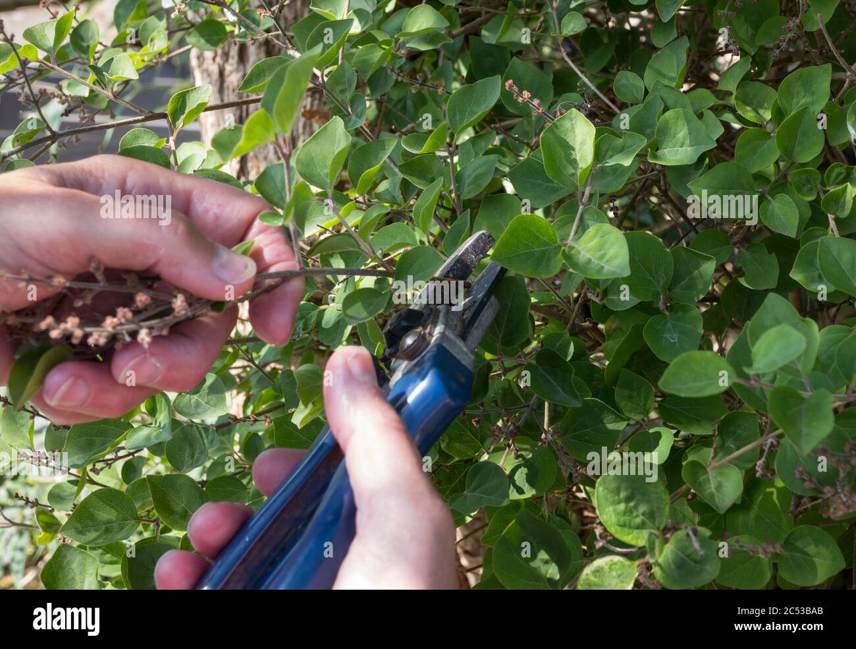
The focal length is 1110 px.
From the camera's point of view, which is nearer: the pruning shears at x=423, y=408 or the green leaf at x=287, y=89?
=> the green leaf
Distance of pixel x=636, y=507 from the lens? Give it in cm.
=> roughly 45.3 centimetres
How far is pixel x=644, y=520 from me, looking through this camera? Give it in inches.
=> roughly 17.9 inches
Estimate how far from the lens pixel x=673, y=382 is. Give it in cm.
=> roughly 42.4 centimetres
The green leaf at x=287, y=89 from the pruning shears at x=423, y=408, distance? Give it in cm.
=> roughly 14.4 centimetres
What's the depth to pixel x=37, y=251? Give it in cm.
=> roughly 47.2 centimetres
